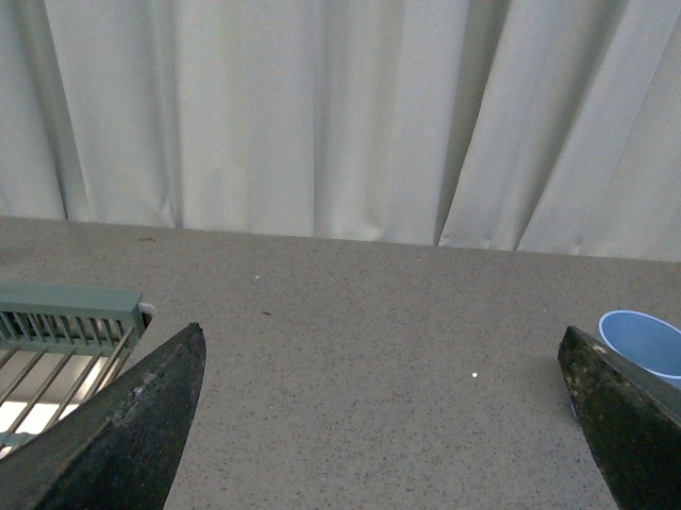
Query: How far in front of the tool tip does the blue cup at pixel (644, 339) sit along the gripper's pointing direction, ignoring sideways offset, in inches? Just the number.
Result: 9.0
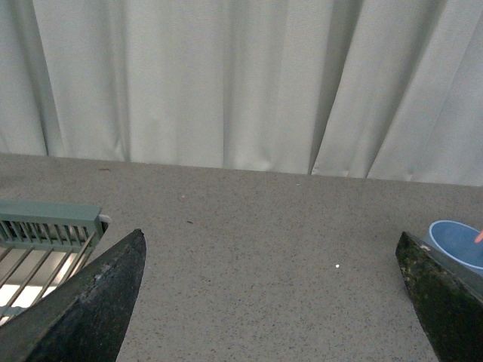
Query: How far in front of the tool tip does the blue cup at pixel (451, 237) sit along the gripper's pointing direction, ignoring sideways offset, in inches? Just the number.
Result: 9.2
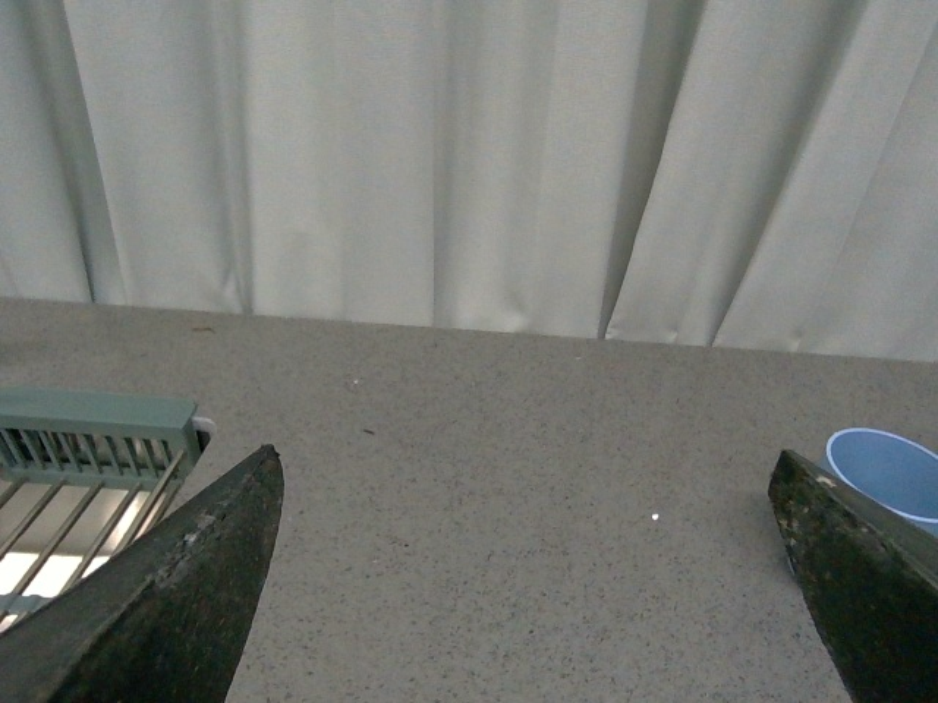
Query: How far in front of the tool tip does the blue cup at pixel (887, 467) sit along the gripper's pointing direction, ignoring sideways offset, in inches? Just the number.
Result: 9.0
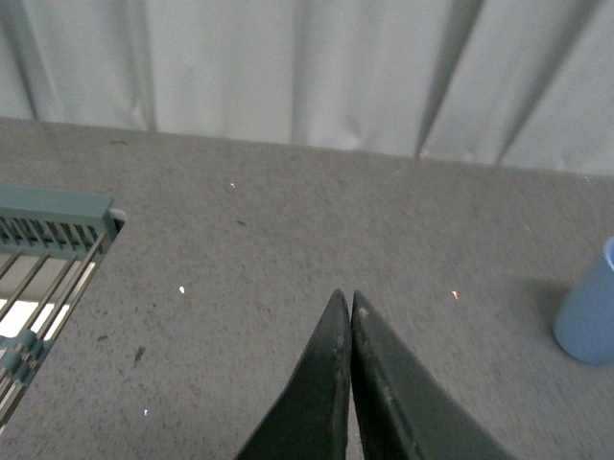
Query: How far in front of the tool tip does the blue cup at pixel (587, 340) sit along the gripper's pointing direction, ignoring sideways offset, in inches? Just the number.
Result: 6.5
